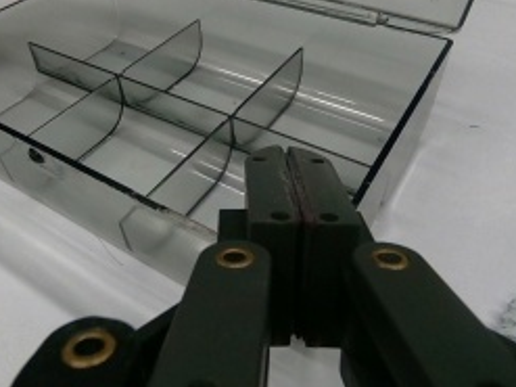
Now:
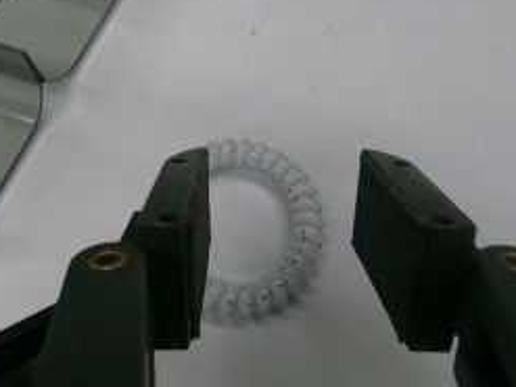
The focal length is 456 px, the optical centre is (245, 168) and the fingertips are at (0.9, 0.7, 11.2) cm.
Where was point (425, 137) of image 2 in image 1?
out of view
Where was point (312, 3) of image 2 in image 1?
out of view
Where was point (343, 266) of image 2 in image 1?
out of view
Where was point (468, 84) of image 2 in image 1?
out of view
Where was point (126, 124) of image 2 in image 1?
[447, 254]
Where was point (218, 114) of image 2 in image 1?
out of view
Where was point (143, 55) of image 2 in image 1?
[449, 196]
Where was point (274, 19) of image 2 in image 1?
out of view
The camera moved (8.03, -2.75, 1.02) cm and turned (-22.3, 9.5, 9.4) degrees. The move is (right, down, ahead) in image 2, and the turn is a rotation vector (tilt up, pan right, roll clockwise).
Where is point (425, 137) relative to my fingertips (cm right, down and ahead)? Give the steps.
Match in image 1: out of view, so can't triangulate
Depth ≈ 14.9 cm
Right of the camera = (x - centre x) · depth / focal length = (425 - 245) · 14.9 / 456 = 5.9 cm
Down from the camera = (y - centre y) · depth / focal length = (137 - 168) · 14.9 / 456 = -1.0 cm
From the fingertips = (right, down, depth) - fingertips = (5.9, -1.0, 14.9) - (0.9, 0.7, 11.2) = (5.0, -1.7, 3.7) cm
Is that point where the fingertips would close? no
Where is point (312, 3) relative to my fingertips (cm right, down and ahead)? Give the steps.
Match in image 1: out of view, so can't triangulate
Depth ≈ 17.2 cm
Right of the camera = (x - centre x) · depth / focal length = (312 - 245) · 17.2 / 456 = 2.5 cm
Down from the camera = (y - centre y) · depth / focal length = (3 - 168) · 17.2 / 456 = -6.2 cm
From the fingertips = (right, down, depth) - fingertips = (2.5, -6.2, 17.2) - (0.9, 0.7, 11.2) = (1.6, -6.9, 6.0) cm
Is that point where the fingertips would close? no
